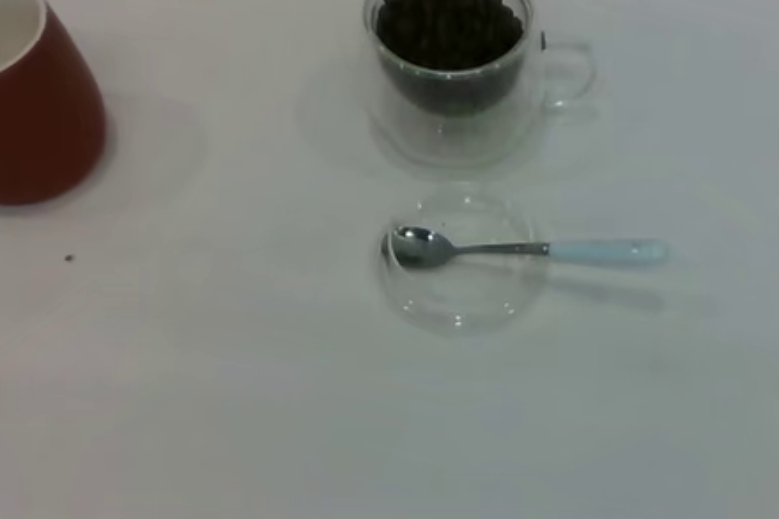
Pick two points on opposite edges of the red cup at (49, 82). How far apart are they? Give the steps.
Real size ≈ 9.9 cm
Edge pixels: (49, 6), (49, 199)
Apparent size = 199 - 6 = 193 px
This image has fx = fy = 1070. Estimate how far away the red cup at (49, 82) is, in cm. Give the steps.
Depth = focal length · real size / apparent size = 1070 · 9.9 / 193 = 54.9 cm
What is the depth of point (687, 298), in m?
0.55
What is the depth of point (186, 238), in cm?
55.6
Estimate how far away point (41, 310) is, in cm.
53.1
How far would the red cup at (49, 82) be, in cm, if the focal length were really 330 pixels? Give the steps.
Depth = focal length · real size / apparent size = 330 · 9.9 / 193 = 16.9 cm
